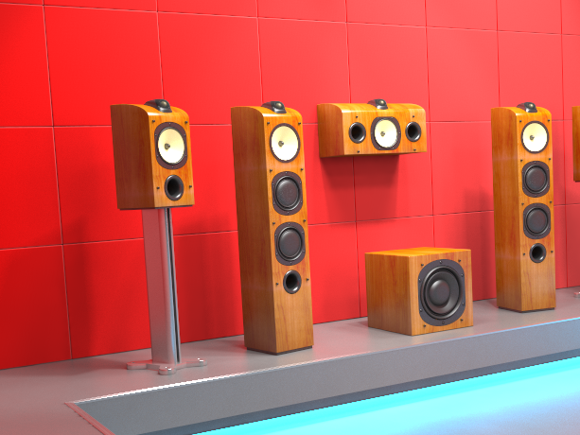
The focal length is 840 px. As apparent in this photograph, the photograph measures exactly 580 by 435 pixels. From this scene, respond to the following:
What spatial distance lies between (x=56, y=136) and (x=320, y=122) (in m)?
1.29

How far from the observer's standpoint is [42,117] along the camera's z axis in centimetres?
354

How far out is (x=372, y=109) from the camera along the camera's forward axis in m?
4.09

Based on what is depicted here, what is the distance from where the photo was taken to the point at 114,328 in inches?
145

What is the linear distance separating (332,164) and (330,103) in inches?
12.4

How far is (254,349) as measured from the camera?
3.58 m

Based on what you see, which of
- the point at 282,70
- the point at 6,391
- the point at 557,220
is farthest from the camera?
the point at 557,220

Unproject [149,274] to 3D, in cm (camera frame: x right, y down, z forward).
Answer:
(-56, 23, 333)

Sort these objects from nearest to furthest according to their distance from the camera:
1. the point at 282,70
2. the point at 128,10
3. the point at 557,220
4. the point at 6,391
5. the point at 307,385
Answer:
the point at 6,391
the point at 307,385
the point at 128,10
the point at 282,70
the point at 557,220

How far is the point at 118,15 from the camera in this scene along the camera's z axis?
12.2 feet

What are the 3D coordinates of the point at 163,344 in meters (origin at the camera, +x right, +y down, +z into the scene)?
(-0.50, 0.51, 3.30)

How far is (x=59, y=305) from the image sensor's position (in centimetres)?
358

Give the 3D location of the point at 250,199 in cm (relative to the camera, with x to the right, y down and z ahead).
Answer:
(-17, -8, 352)

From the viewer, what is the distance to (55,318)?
357 cm

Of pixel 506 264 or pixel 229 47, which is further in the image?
pixel 506 264

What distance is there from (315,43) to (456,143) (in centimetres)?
100

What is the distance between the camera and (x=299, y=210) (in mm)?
3531

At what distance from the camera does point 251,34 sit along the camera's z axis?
4.02 m

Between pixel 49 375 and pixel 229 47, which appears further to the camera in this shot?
pixel 229 47

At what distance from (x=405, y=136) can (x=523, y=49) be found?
1.17 meters

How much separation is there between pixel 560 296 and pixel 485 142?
3.16 ft

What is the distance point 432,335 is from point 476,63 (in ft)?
5.65

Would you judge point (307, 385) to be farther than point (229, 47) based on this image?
No
